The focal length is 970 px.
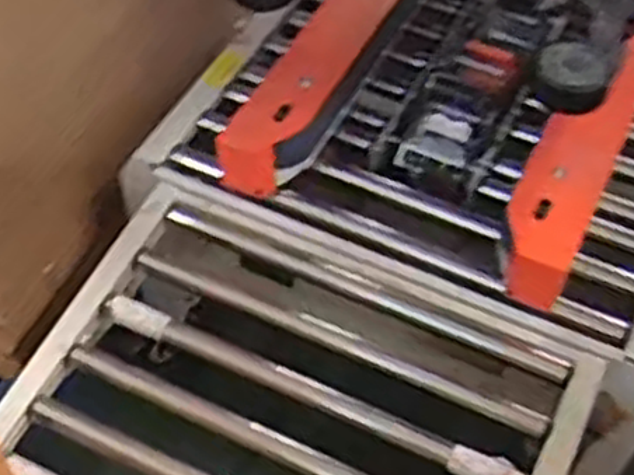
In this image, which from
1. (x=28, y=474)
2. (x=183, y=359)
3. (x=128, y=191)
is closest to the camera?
(x=28, y=474)

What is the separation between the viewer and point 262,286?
1186 millimetres

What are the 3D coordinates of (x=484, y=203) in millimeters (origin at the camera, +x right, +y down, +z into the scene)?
(222, -44, 1286)

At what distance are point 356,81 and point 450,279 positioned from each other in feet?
1.235

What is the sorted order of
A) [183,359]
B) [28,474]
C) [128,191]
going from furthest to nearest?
[128,191], [183,359], [28,474]

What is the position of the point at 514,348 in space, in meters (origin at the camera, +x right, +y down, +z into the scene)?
(0.231, 0.130, 1.130)

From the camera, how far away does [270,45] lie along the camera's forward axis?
1.448 m

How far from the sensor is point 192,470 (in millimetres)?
1043

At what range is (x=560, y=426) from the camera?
1.098 metres

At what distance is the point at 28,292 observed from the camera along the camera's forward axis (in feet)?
4.484

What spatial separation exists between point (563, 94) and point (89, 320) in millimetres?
595

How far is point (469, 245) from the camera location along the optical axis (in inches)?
47.79

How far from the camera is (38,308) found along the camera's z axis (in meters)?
1.383

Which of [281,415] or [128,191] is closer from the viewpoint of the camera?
[281,415]

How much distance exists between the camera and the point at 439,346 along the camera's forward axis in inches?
44.73

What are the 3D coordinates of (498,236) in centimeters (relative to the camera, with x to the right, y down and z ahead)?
(22.8, -0.1, 122.0)

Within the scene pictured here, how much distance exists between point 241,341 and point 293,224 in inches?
6.95

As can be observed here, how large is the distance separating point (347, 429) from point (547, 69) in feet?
1.436

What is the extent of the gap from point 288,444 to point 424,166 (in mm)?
463

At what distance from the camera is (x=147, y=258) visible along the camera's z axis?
120.0 cm

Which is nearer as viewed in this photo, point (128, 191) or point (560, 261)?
point (560, 261)

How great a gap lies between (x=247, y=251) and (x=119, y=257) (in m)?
0.158

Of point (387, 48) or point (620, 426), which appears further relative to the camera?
point (387, 48)
